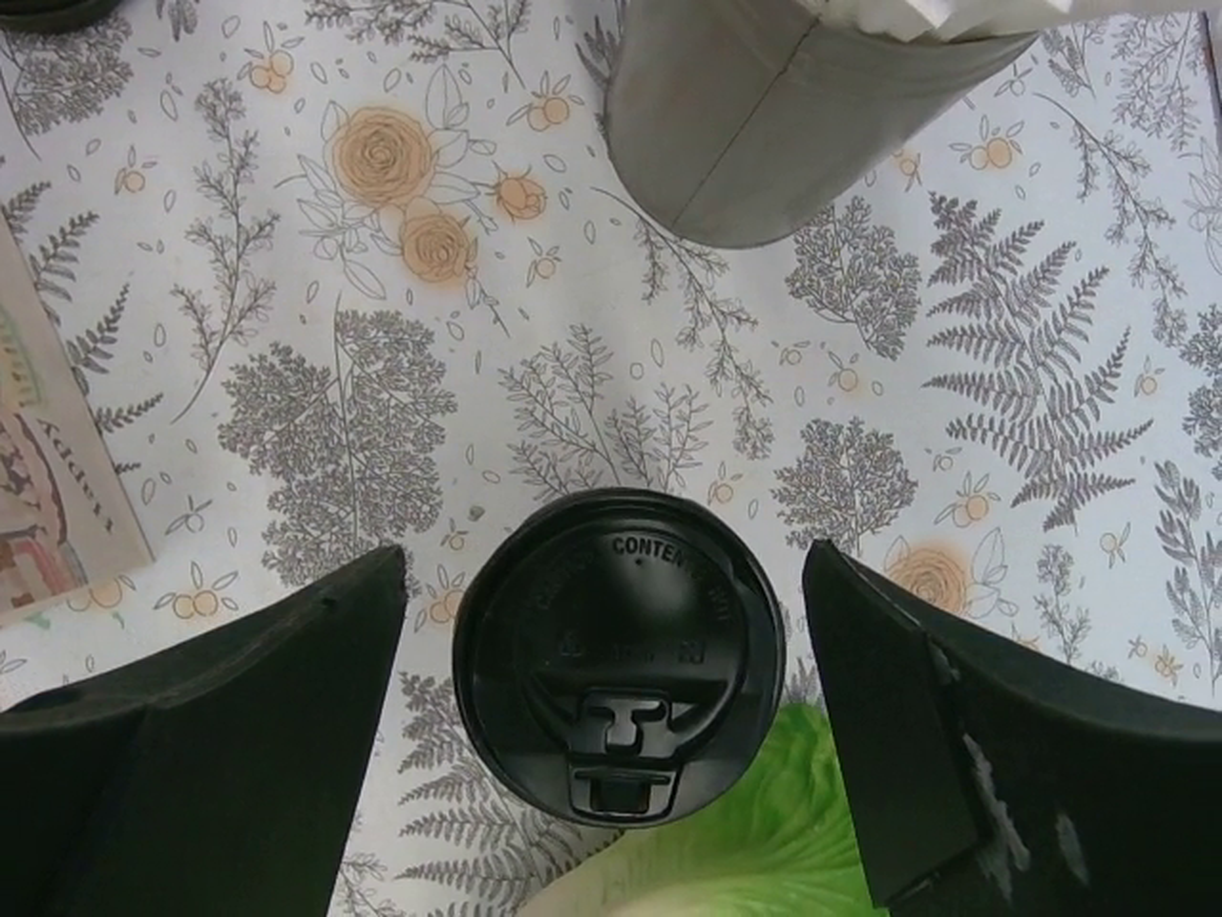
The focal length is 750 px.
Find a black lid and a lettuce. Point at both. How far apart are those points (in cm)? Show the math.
Black lid: pixel (621, 639), depth ~ 19.0 cm
Lettuce: pixel (770, 851), depth ~ 25.2 cm
Gap in the image plane ~ 10.0 cm
Depth gap = 25.2 - 19.0 = 6.2 cm
Straight-line distance = sqrt(gap in the image plane**2 + depth gap**2) = sqrt(10.0**2 + 6.2**2) = 11.8 cm
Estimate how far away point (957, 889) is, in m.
0.085
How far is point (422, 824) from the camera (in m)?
0.301
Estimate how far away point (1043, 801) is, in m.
0.068
